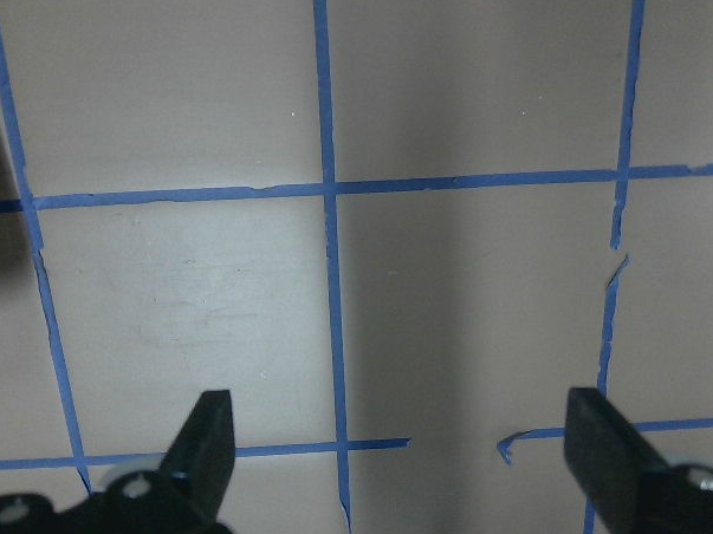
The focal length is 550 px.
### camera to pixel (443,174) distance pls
~44 cm

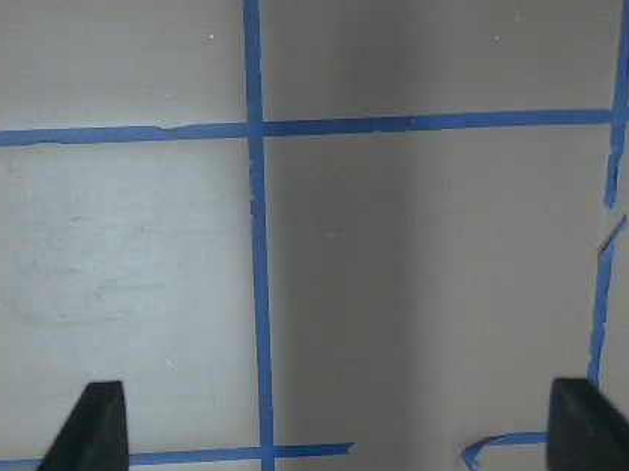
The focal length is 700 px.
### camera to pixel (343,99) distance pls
~45 cm

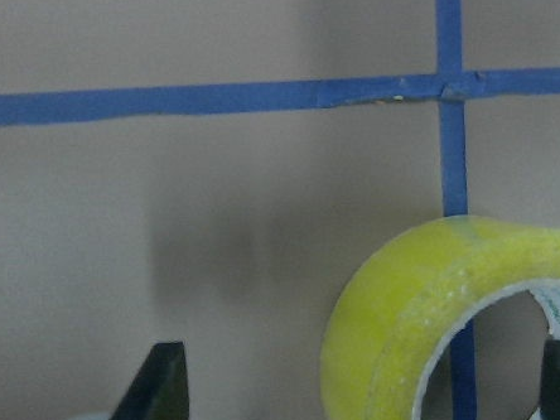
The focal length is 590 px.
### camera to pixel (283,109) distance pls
~20 cm

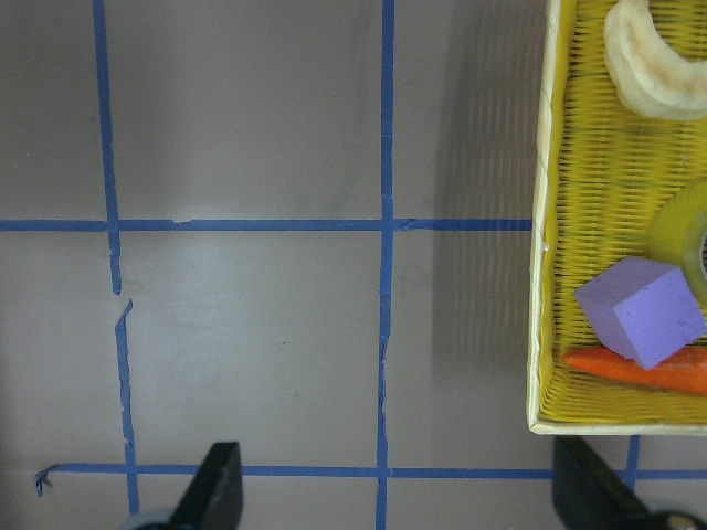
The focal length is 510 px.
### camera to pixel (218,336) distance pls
~47 cm

